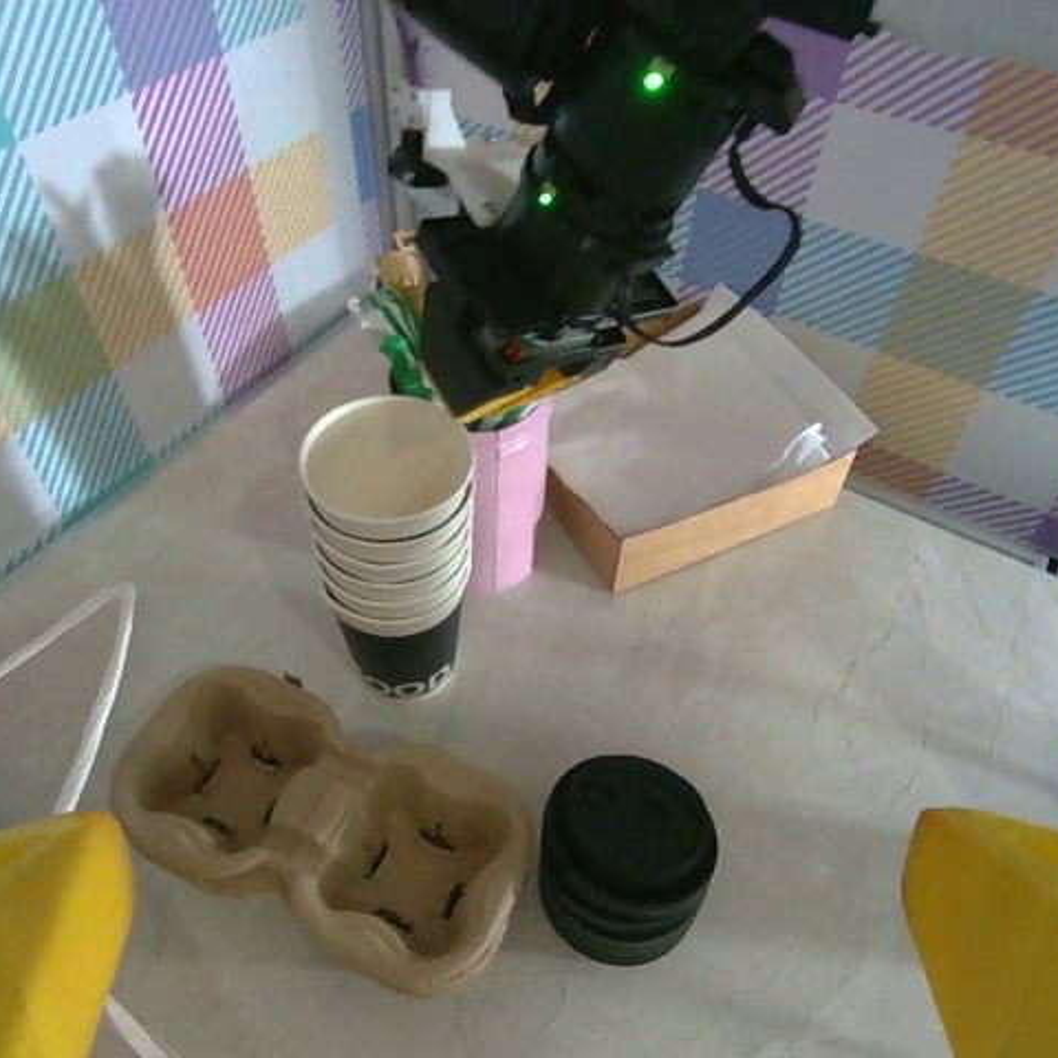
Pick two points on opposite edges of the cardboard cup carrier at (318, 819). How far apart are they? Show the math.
Physical span ≈ 21.8 cm
Edges: (140, 730), (511, 916)
Span in the image = √((511 - 140)² + (916 - 730)²) = 415 px
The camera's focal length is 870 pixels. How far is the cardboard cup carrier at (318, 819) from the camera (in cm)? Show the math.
Depth = focal length · physical span / span in the image = 870 · 21.8 / 415 = 45.7 cm
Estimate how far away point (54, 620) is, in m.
0.60
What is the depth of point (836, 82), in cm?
59.8
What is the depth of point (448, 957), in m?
0.39
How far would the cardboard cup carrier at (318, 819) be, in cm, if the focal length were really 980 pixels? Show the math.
Depth = focal length · physical span / span in the image = 980 · 21.8 / 415 = 51.5 cm
